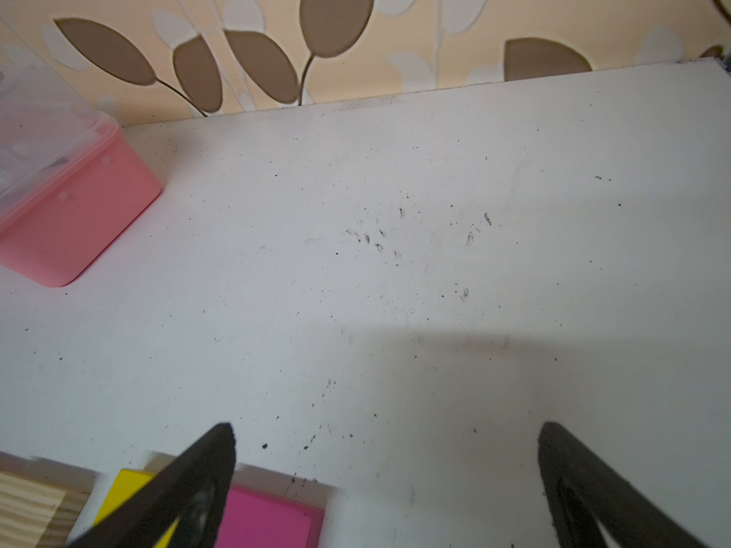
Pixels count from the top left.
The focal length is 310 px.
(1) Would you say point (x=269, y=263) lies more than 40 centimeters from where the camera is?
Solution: no
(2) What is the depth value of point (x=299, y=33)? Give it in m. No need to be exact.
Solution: 0.39
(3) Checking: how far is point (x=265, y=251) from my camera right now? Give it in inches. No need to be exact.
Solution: 11
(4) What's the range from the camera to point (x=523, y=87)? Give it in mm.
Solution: 336
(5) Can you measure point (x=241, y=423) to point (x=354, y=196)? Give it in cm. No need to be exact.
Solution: 20
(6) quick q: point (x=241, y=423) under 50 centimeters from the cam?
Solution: yes
